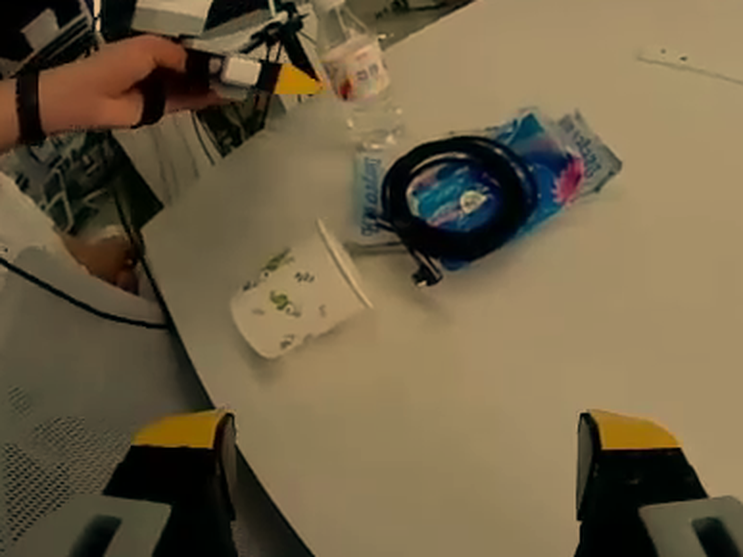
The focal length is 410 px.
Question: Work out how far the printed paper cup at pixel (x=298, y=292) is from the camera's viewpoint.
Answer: Roughly 23.6 centimeters from the viewpoint.

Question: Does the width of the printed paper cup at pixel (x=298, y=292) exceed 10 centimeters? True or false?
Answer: False

